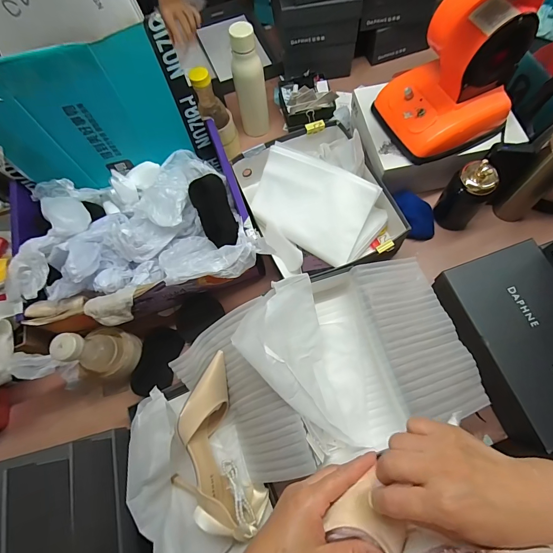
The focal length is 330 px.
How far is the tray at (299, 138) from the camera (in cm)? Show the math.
Edges: (279, 137), (363, 264)
Physical span parallel to the image plane ≈ 30.9 cm
Apparent span = sqrt((363 - 279)^2 + (264 - 137)^2) = 152 px
Distance from the camera = focal length * physical span / apparent span = 330 * 30.9 / 152 = 67.1 cm
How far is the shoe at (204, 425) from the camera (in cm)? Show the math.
Edges: (198, 381), (248, 540)
Physical span parallel to the image plane ≈ 27.4 cm
Apparent span = sqrt((248 - 198)^2 + (540 - 381)^2) = 167 px
Distance from the camera = focal length * physical span / apparent span = 330 * 27.4 / 167 = 54.1 cm
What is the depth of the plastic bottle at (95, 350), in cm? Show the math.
Edges: (53, 337), (137, 365)
Physical span parallel to the image plane ≈ 14.5 cm
Apparent span = sqrt((137 - 53)^2 + (365 - 337)^2) = 89 px
Distance from the camera = focal length * physical span / apparent span = 330 * 14.5 / 89 = 53.8 cm
